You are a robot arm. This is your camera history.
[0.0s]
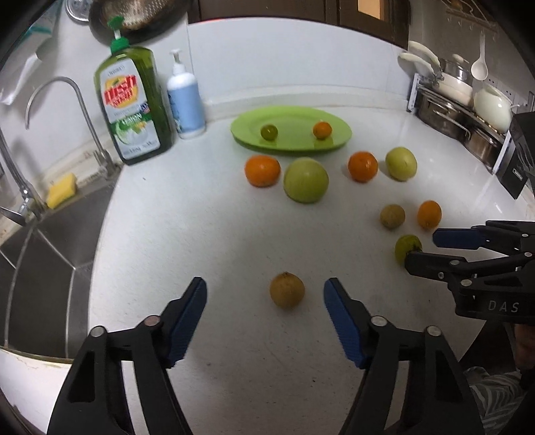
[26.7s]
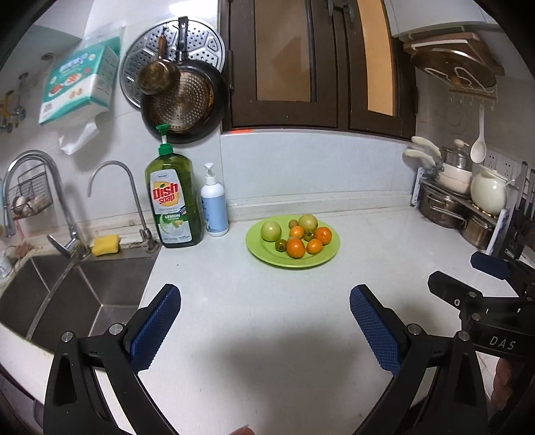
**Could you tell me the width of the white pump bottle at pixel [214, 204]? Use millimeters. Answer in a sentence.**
The breadth of the white pump bottle at pixel [214, 204] is about 59 mm.

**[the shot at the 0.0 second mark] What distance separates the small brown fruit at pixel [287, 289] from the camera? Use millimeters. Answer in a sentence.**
Measured from the camera, the small brown fruit at pixel [287, 289] is 138 mm away.

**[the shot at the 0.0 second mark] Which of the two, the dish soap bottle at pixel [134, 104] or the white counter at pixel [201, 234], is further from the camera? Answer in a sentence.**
Comparing how far the dish soap bottle at pixel [134, 104] and the white counter at pixel [201, 234] are from the camera, the farther is the dish soap bottle.

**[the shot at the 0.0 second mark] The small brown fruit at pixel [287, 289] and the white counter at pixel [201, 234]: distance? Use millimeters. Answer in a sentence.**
The straight-line distance between the small brown fruit at pixel [287, 289] and the white counter at pixel [201, 234] is 110 mm.

